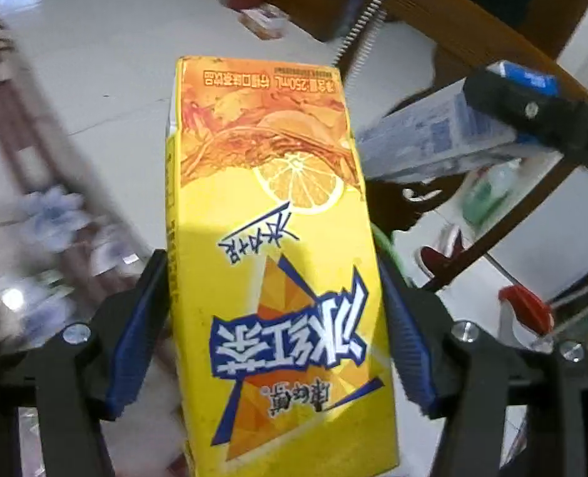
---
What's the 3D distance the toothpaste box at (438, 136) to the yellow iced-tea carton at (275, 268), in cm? 12.6 cm
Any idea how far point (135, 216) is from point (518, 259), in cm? 157.0 cm
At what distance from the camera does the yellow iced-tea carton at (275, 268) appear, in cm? 9.3 cm
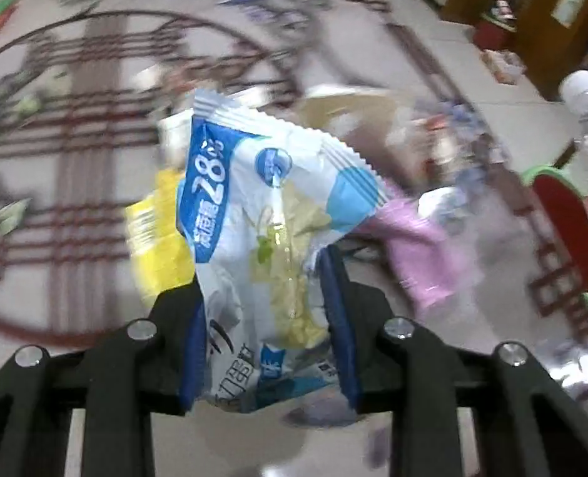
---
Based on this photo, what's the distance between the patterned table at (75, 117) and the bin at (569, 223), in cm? 76.4 cm
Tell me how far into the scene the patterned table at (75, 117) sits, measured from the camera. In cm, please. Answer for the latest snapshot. 31.6 cm
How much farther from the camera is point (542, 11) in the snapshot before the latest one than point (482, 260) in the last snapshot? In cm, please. 154.4 cm
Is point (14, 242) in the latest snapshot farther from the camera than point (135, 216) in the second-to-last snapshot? no
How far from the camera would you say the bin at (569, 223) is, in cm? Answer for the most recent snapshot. 57.3 cm
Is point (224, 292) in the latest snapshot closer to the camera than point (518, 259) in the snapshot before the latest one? yes
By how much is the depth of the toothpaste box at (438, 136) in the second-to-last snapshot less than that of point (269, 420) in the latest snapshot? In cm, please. 5.7 cm
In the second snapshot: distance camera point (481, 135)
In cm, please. 41.8 cm
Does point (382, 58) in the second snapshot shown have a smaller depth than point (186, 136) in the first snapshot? no
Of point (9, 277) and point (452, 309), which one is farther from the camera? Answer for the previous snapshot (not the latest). point (452, 309)
